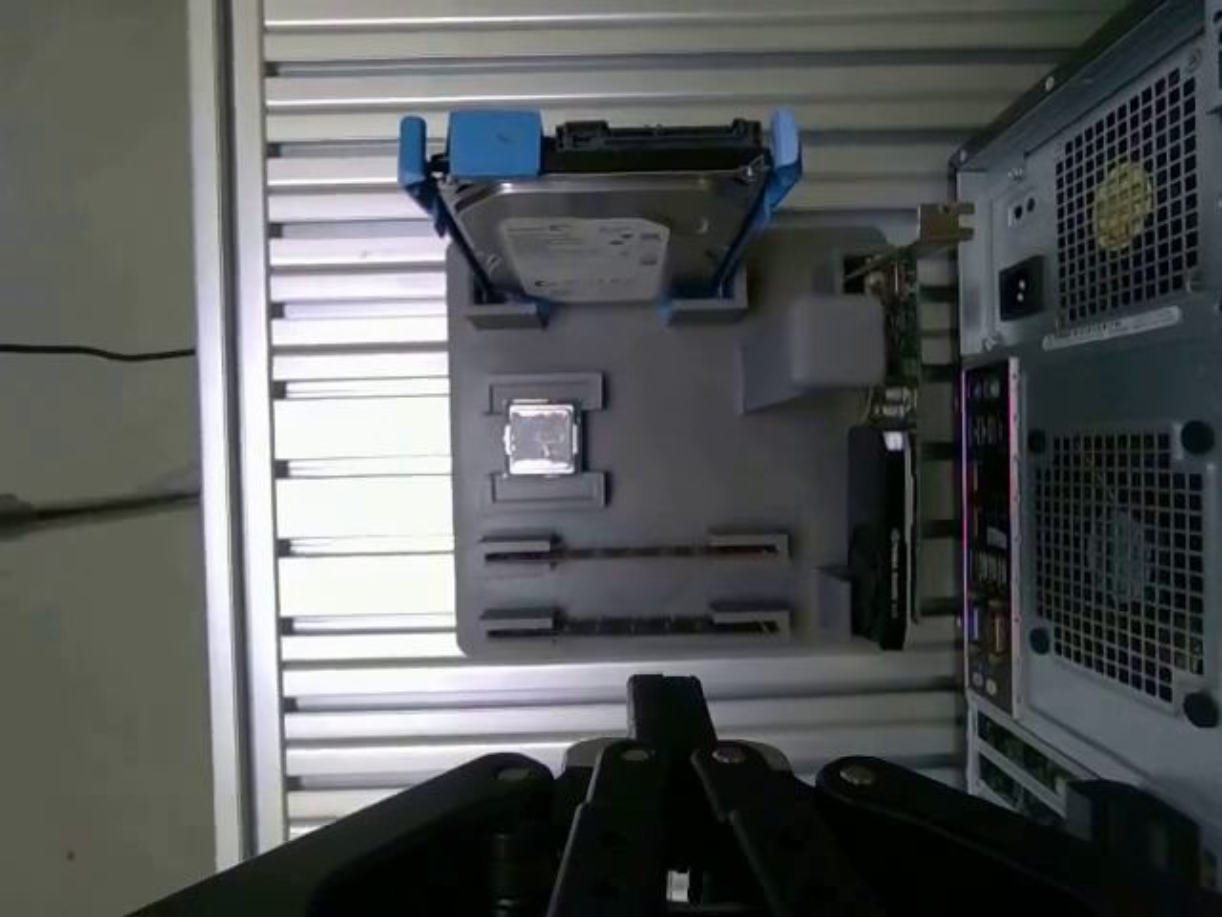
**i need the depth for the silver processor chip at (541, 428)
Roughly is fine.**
~36 cm

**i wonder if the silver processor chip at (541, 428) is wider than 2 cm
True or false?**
True

